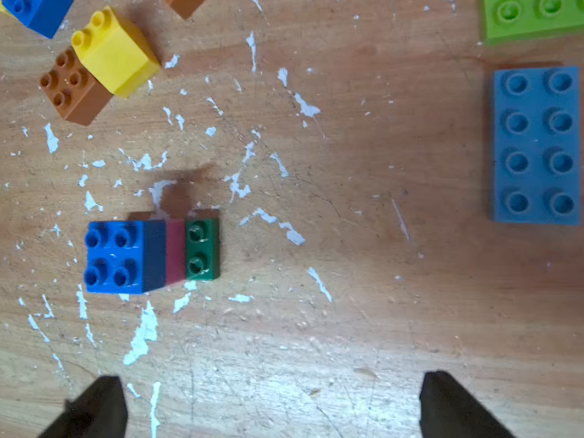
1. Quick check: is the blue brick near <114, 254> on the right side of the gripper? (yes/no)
No
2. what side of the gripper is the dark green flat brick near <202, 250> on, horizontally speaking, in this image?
left
